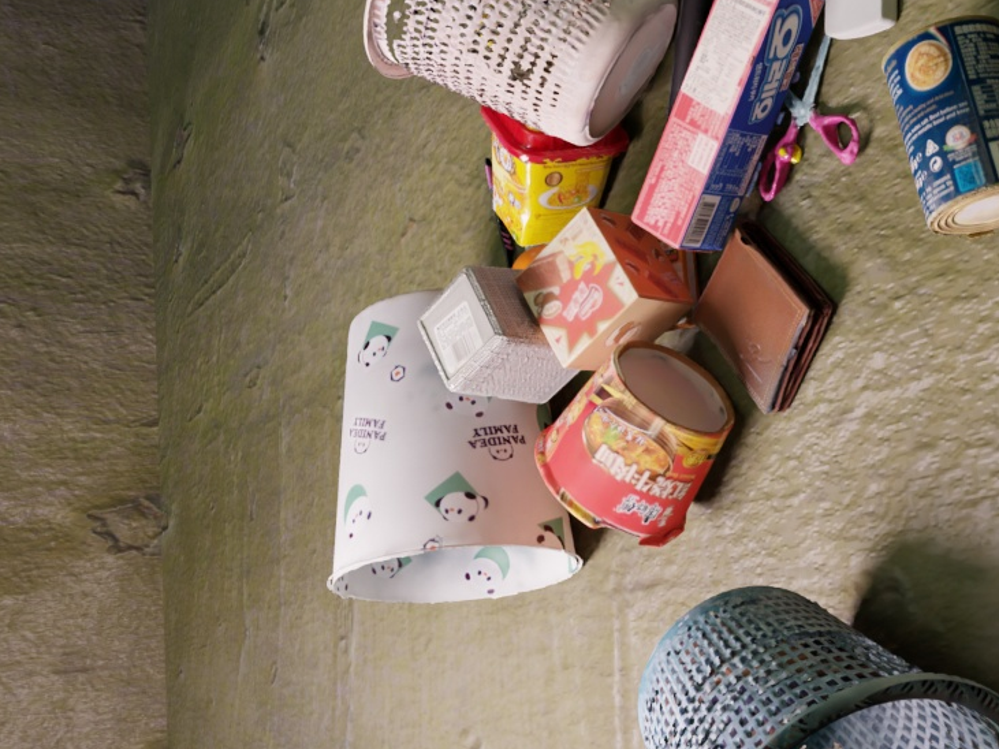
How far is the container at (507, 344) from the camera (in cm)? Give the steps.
Edges: (463, 269), (543, 403)
Physical size parallel to the image plane ≈ 13.0 cm
Size in the image = sqrt((543 - 463)^2 + (403 - 269)^2) = 156 px
Focal length ≈ 1250 px
Depth = focal length * physical size / size in the image = 1250 * 13.0 / 156 = 104.2 cm
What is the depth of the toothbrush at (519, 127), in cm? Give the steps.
Edges: (486, 107), (515, 243)
Physical size parallel to the image plane ≈ 14.1 cm
Size in the image = sqrt((515 - 486)^2 + (243 - 107)^2) = 139 px
Depth = focal length * physical size / size in the image = 1250 * 14.1 / 139 = 126.8 cm
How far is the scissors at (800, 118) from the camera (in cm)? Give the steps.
Edges: (832, 38), (764, 202)
Physical size parallel to the image plane ≈ 12.9 cm
Size in the image = sqrt((832 - 764)^2 + (202 - 38)^2) = 178 px
Depth = focal length * physical size / size in the image = 1250 * 12.9 / 178 = 90.6 cm
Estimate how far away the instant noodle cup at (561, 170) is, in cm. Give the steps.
Edges: (490, 143), (629, 143)
Physical size parallel to the image plane ≈ 12.7 cm
Size in the image = 629 - 490 = 139 px
Depth = focal length * physical size / size in the image = 1250 * 12.7 / 139 = 114.2 cm
